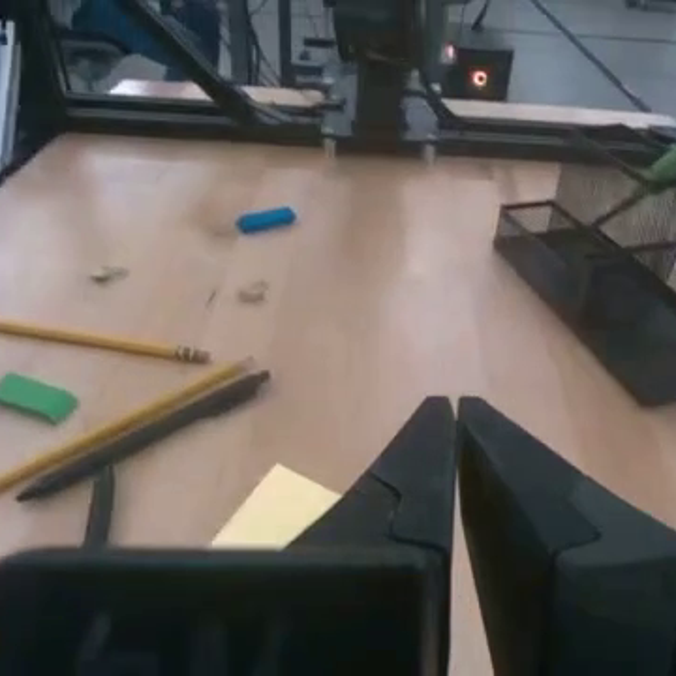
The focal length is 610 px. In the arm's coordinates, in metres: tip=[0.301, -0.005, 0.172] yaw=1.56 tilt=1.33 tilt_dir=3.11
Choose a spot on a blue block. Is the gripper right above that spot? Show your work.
Blue block: at (267, 222)
Going straight down, the gripper lands: below the image
Error right in the image ~ -0.109 m
Error up in the image ~ 0.404 m
Image right, in the arm's axes = (cos(yaw), sin(yaw)) = (cos(1.56), sin(1.56)) = (0.011, 1.000)
Image up, in the arm's axes = (-sin(yaw), cos(yaw)) = (-1.000, 0.011)
Move = error right * image right + error up * image up = -0.109 * (0.011, 1.000) + 0.404 * (-1.000, 0.011) = (-0.405, -0.105) m
Target = tip + move = (0.301, -0.005) + (-0.405, -0.105) = (-0.104, -0.110) m
Distance to move = sqrt((-0.405)**2 + (-0.105)**2) = 0.418 m
Lined up (within 0.02 m)? 0.418 >= 0.02, so no
